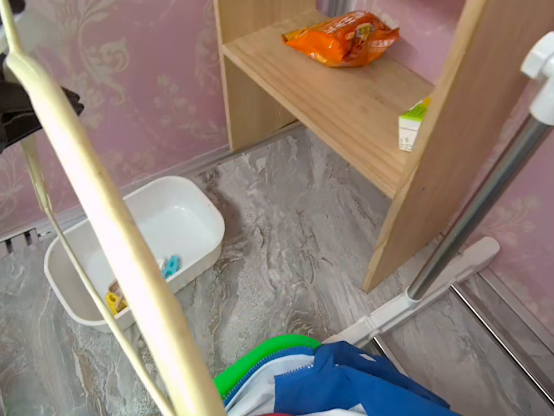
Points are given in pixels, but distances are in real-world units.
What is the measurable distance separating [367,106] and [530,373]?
0.440m

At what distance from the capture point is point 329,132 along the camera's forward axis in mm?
505

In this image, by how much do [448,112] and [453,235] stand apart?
0.134 m

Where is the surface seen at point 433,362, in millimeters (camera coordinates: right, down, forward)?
(234, 216, 538)

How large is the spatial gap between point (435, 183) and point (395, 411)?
0.878ft

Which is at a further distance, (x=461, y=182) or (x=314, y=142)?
(x=314, y=142)

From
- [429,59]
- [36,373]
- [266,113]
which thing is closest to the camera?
[36,373]

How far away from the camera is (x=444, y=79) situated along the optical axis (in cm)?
32.9

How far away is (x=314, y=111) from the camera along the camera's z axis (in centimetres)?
53.0

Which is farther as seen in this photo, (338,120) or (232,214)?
(232,214)

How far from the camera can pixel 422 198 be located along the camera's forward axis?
47.6cm

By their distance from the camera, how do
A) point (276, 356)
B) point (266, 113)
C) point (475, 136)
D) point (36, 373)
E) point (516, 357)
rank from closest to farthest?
point (276, 356) → point (475, 136) → point (36, 373) → point (516, 357) → point (266, 113)

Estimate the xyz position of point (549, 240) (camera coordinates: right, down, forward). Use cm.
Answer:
(40.2, 4.6, 54.1)

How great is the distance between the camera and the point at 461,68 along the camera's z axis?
0.320m

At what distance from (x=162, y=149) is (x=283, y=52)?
0.991ft

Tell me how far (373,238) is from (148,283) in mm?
600

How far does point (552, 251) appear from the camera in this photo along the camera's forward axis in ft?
1.787

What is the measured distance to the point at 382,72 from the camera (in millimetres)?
589

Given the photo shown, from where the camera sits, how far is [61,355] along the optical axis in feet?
1.710

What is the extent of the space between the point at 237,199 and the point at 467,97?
1.412 feet

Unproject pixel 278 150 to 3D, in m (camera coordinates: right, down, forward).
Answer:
(0.004, -0.107, 0.780)

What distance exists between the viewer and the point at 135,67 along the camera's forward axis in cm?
62.4

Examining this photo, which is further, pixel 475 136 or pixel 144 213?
pixel 144 213
